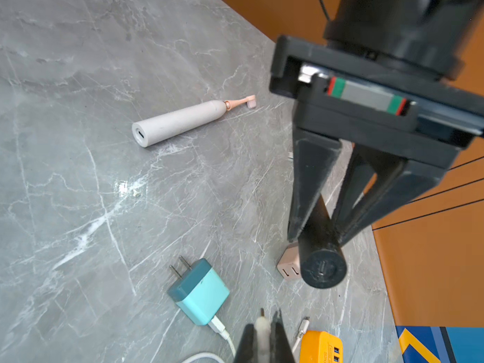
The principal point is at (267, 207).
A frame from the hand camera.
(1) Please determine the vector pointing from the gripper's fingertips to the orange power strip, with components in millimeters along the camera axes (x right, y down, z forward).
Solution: [70, 126, 193]
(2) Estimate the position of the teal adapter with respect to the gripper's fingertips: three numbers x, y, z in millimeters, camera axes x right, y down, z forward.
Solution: [-61, 28, 126]
